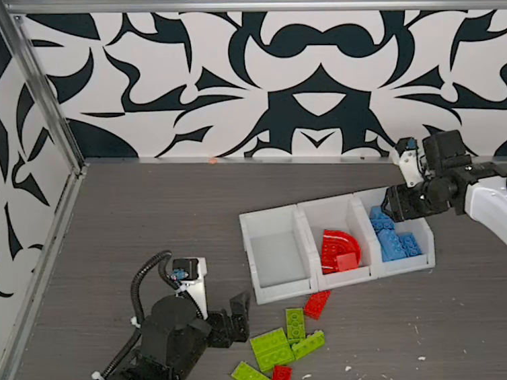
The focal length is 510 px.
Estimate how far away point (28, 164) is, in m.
1.070
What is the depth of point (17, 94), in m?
1.054
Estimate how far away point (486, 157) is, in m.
1.290
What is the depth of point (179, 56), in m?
1.065
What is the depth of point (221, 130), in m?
1.218
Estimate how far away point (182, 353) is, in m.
0.657
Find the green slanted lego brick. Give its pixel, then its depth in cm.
(314, 343), 92.9 cm
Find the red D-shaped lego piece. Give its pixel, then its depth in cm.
(339, 251), 103.8 cm
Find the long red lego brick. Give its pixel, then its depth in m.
(315, 307), 0.978 m
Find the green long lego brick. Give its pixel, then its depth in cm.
(295, 317), 94.8 cm
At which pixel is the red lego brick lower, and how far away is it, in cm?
(280, 378), 88.2 cm
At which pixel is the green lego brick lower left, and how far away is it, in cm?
(249, 376), 88.3 cm
